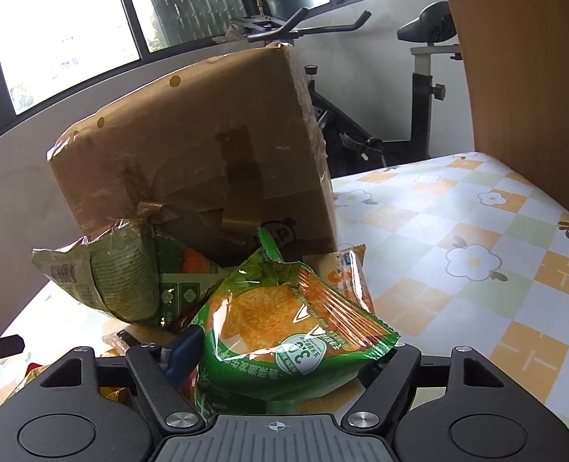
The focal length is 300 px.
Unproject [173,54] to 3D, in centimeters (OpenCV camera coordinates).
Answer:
(-57.0, -94.6, 136.2)

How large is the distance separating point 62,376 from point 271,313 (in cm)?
8.2

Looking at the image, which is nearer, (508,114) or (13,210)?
(508,114)

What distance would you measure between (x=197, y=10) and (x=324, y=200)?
6.223 ft

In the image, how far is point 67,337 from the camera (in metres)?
0.326

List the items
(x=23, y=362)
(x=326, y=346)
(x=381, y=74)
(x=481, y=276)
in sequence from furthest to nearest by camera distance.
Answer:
(x=381, y=74) > (x=23, y=362) > (x=481, y=276) > (x=326, y=346)

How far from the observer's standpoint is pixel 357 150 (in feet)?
3.252

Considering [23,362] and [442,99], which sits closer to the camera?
[23,362]

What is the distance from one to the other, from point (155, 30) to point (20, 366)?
174.5cm

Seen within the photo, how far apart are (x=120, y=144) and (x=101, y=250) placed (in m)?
0.124

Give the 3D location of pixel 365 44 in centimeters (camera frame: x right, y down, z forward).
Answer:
(37.6, -87.2, 120.3)

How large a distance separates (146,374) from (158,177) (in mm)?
262

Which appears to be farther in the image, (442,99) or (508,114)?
(442,99)

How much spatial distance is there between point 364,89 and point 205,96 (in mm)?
1328

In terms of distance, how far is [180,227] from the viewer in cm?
32.3

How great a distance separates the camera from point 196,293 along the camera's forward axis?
30.0 centimetres

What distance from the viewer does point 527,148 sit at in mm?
465

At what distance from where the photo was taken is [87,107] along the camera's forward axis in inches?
41.20

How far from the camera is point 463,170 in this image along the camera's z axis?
471 mm

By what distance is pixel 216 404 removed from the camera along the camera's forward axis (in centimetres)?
10.2

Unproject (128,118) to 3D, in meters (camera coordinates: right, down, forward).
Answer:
(-0.152, -0.114, 0.262)

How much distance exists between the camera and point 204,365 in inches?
4.19

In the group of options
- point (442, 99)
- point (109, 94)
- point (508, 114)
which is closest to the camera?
point (508, 114)
